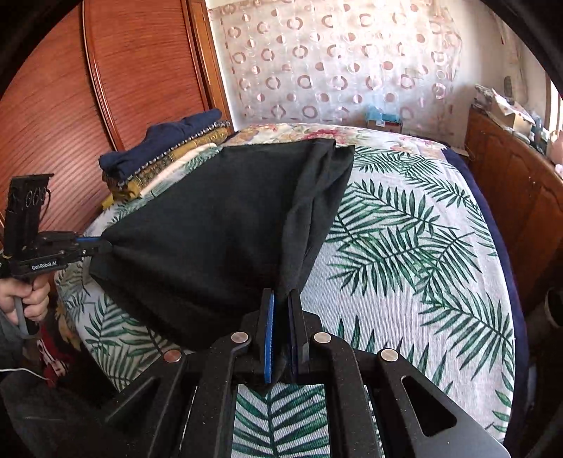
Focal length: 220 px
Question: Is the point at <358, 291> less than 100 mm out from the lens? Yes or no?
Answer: no

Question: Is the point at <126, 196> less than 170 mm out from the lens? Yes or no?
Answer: no

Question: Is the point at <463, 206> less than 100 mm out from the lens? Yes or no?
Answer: no

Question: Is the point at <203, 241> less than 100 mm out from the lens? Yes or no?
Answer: no

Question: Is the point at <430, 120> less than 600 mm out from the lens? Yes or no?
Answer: no

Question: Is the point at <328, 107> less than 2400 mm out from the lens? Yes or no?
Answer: yes

